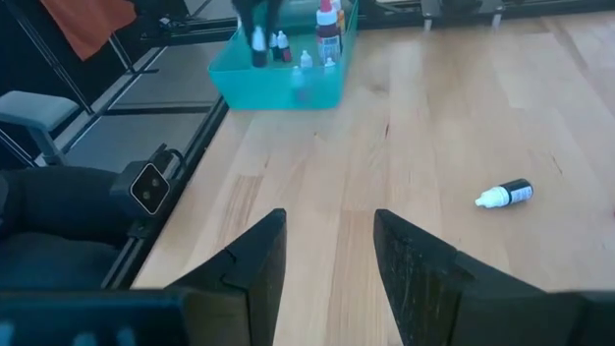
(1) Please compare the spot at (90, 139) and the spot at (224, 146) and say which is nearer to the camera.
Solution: Looks like the spot at (224, 146).
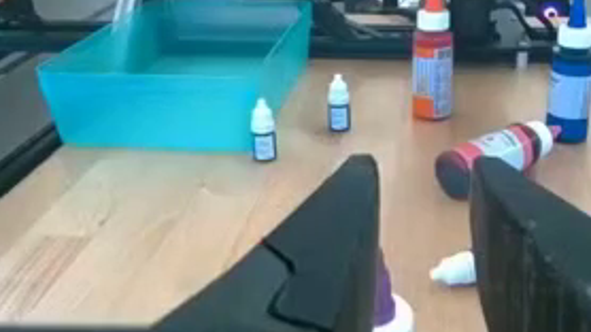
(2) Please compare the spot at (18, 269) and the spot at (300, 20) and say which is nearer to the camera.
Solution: Looks like the spot at (18, 269).
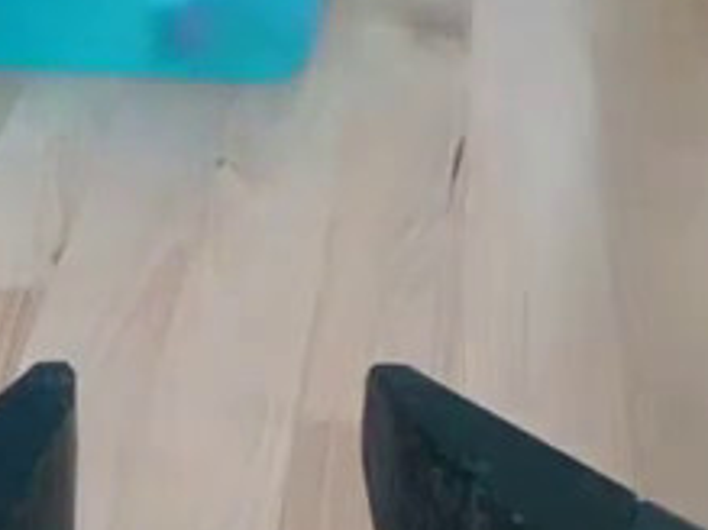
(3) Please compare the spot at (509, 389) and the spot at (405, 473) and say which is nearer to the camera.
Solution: Looks like the spot at (405, 473).
